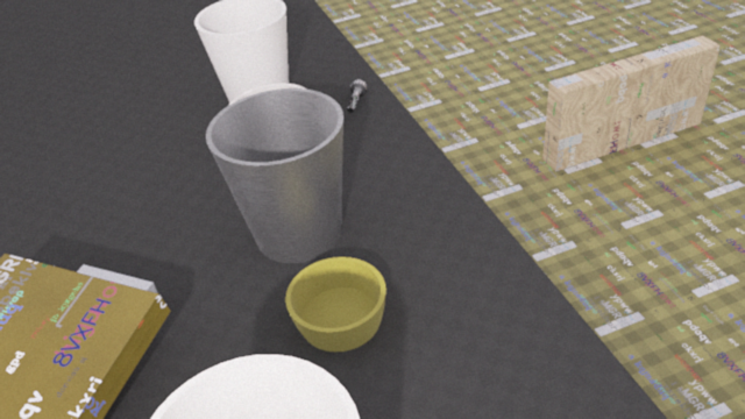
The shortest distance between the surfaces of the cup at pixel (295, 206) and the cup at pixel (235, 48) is 11.6 centimeters.
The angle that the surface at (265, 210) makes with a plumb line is 8 deg.
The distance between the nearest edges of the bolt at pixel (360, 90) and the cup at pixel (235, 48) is 5.6 centimeters.
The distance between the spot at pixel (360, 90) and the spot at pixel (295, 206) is 21.4 centimeters.
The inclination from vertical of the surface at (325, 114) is 8 deg.
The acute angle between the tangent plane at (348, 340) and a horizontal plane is 78 deg.
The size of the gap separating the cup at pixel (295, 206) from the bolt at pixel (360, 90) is 11.5 centimeters.
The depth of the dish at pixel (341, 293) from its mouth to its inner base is 2.0 centimeters.
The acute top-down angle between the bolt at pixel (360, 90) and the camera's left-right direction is 79 deg.
